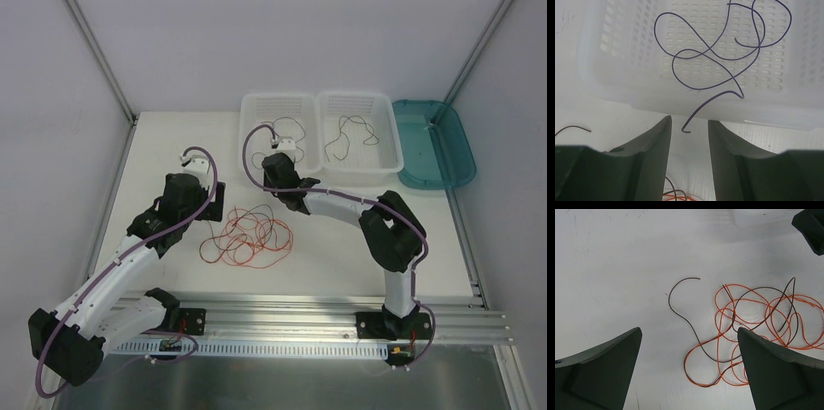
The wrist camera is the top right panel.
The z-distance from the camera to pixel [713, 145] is 11.3 centimeters.
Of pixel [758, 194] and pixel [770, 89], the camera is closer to pixel [758, 194].
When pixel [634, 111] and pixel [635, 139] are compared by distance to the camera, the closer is pixel [635, 139].
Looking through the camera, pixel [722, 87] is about 23.1 centimeters away.
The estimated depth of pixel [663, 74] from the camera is 24.6 centimeters.
